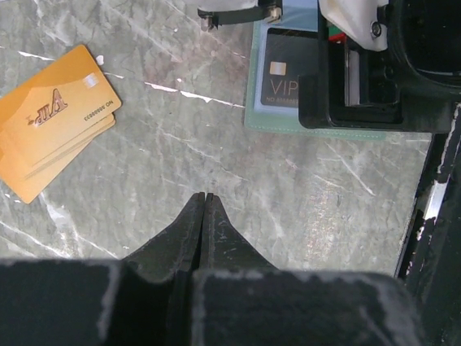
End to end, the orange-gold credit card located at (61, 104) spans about 9.5 centimetres.
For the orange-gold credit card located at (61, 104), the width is 5.6 centimetres.
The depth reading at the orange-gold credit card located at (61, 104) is 26.0 centimetres.
